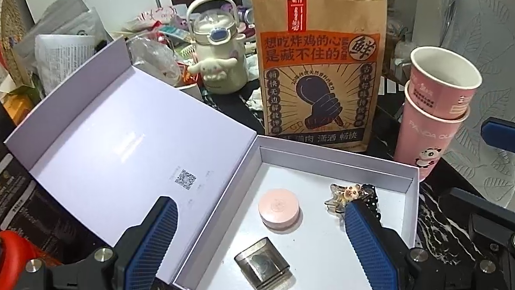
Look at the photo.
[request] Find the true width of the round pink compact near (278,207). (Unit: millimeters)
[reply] Approximately 50 millimeters.
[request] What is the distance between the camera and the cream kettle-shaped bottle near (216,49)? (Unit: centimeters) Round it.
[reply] The camera is 45 centimeters from the cream kettle-shaped bottle near (216,49).
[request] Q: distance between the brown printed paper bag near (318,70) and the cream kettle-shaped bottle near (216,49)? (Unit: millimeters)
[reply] Looks like 220 millimeters.
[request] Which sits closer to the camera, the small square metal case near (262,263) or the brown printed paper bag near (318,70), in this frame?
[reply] The small square metal case is closer to the camera.
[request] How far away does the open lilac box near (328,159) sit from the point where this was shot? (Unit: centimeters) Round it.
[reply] I'd say 34 centimeters.
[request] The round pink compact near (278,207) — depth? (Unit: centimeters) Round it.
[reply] 31 centimeters or so.
